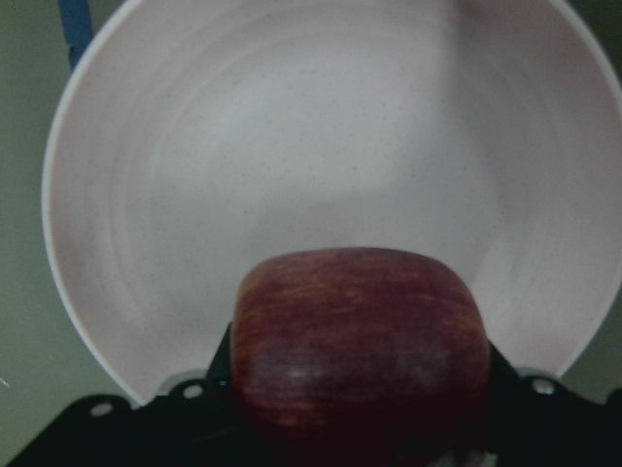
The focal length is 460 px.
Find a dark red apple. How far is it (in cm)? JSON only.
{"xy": [362, 365], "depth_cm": 10.4}
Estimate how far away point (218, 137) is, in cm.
16.3
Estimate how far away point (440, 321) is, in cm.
11.2
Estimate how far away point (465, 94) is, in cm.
15.5
